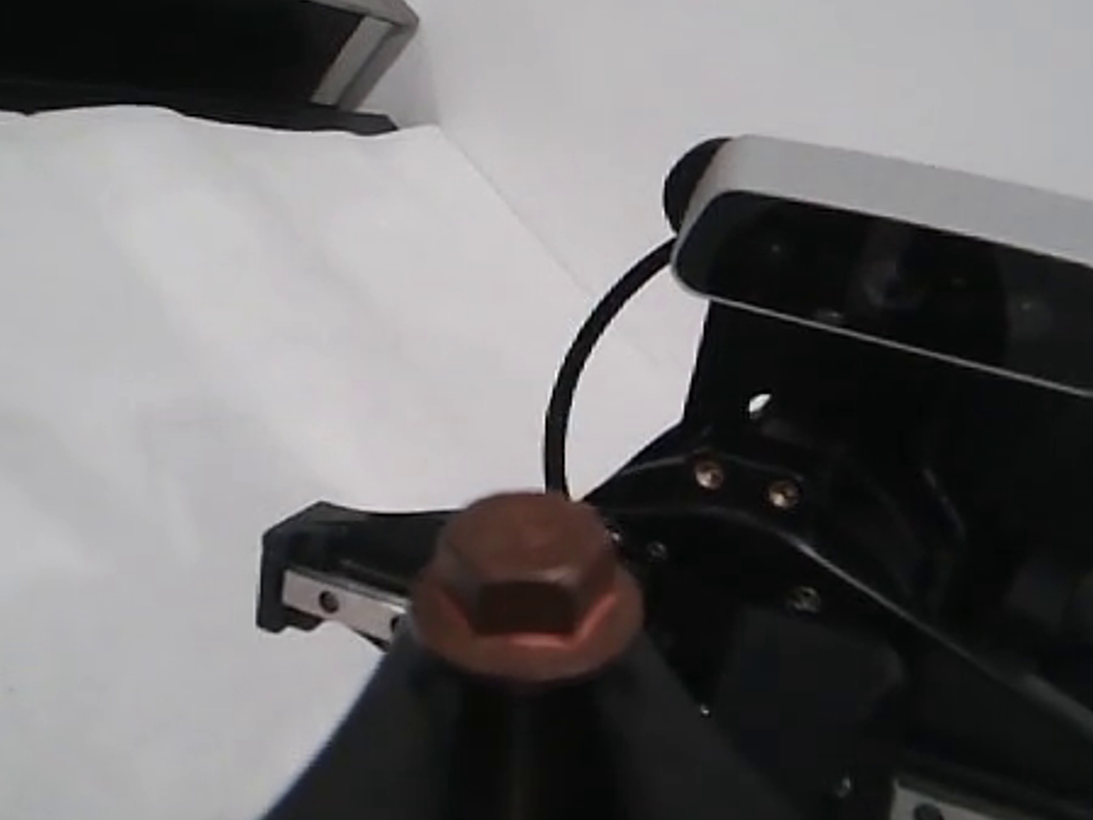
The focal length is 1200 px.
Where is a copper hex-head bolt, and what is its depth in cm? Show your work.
Location: (524, 594)
Edges: (415, 588), (639, 588)
Size in the image = 639 - 415 = 224 px
Physical size: about 1.9 cm
Distance from the camera = focal length * physical size / size in the image = 1200 * 1.9 / 224 = 10.2 cm
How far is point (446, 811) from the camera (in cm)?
8.3
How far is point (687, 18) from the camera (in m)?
0.76
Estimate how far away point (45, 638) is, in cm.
33.9
